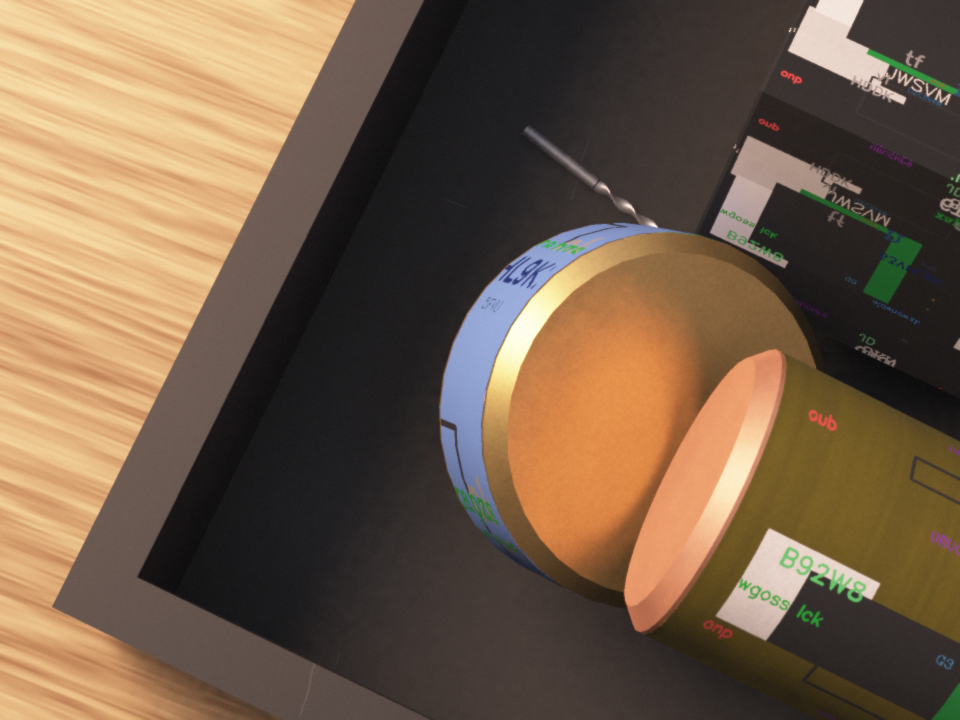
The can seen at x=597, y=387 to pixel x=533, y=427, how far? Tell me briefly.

Roughly 0.7 in.

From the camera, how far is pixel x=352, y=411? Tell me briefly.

Roughly 26.2 in from the viewpoint.

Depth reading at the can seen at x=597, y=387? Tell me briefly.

Looks like 23.2 in.

